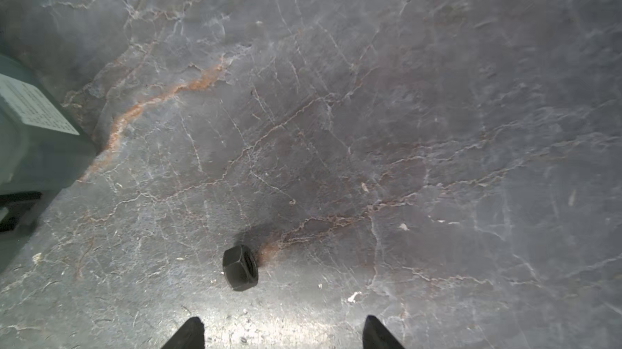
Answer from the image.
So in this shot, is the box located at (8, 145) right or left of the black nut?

left

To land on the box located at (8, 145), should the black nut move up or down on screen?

up

